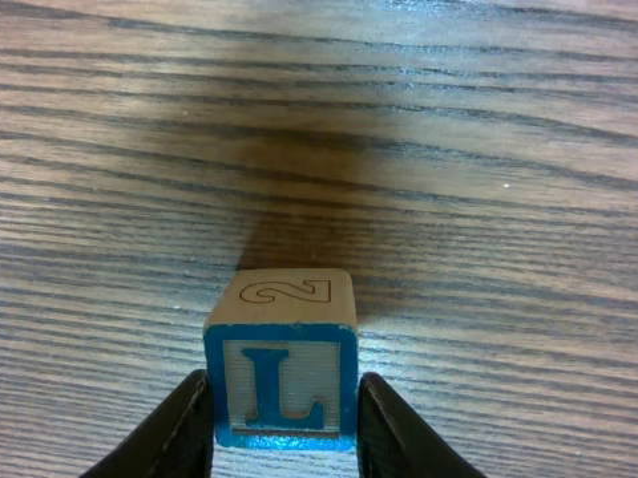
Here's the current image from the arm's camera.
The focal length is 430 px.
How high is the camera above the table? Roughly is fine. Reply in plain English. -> The lens's height over the table is 10cm.
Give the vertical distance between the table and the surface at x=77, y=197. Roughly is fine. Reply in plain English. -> Relative to the table, the height of the surface at x=77, y=197 is 0cm.
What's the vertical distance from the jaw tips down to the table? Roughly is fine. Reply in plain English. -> The fingertips are 2cm off the table.
